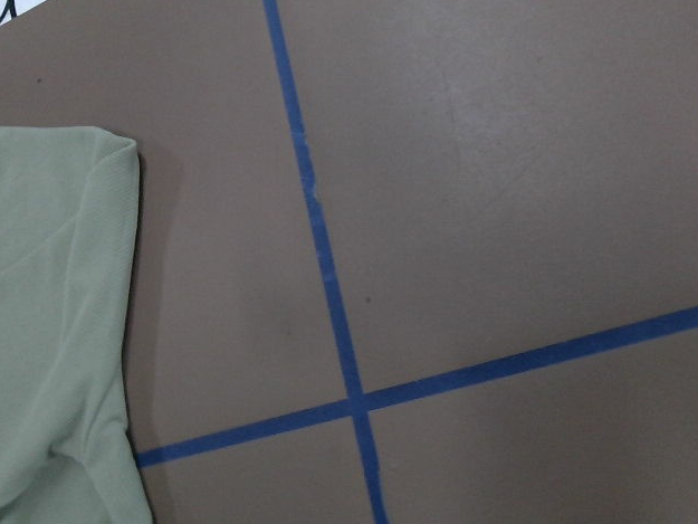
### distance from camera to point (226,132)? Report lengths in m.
Somewhere near 0.367 m.

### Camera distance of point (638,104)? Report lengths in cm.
Estimated at 28.3 cm.

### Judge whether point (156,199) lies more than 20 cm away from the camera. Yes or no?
Yes

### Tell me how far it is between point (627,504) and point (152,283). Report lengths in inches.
The distance is about 12.3 in.

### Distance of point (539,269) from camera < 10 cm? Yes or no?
No

